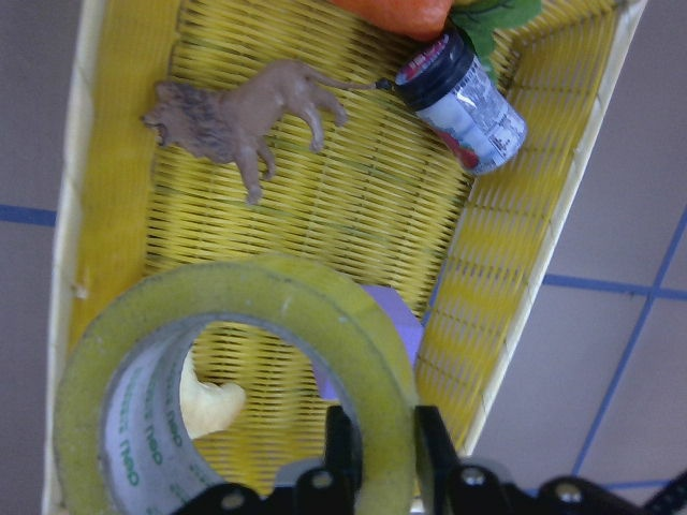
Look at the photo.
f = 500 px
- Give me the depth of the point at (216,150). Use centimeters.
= 28.4
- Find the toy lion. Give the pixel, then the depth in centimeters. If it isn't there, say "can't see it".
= (247,119), 27.9 cm
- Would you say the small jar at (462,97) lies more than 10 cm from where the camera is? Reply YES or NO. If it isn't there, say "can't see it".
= YES
